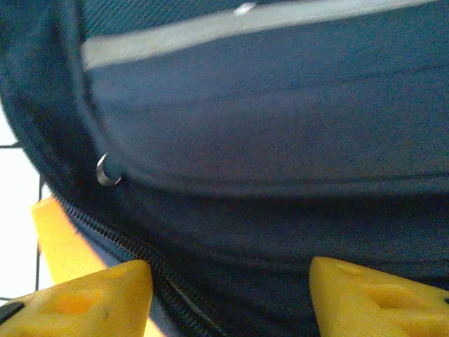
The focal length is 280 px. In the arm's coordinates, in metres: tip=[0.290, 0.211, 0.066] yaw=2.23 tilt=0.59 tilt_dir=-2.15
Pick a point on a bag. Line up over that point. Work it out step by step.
Bag: at (267, 136)
Going straight down, the gripper lands at: (236, 265)
Offset right in the picture ≈ 0.014 m
Offset up in the picture ≈ 0.047 m
Picture right, in the arm's axes = (cos(yaw), sin(yaw)) = (cos(2.23), sin(2.23)) = (-0.612, 0.790)
Picture up, in the arm's axes = (-sin(yaw), cos(yaw)) = (-0.790, -0.612)
Move = offset right * picture right + offset up * picture up = 0.014 * (-0.612, 0.790) + 0.047 * (-0.790, -0.612) = (-0.046, -0.018) m
New position = tip + move = (0.290, 0.211) + (-0.046, -0.018) = (0.244, 0.193) m
Distance to move = sqrt((-0.046)^2 + (-0.018)^2) = 0.049 m
Lined up before the move (within 0.02 m)? 0.049 >= 0.02, so no
